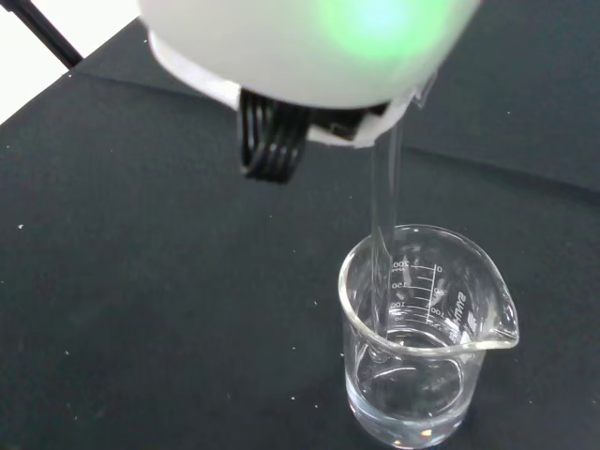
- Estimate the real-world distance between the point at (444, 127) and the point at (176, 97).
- roughly 23.6 cm
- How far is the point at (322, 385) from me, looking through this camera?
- roughly 32.0 cm
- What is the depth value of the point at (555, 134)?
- roughly 44.8 cm
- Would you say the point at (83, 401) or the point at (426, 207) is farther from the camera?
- the point at (426, 207)
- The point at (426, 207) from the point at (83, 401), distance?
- roughly 25.1 cm
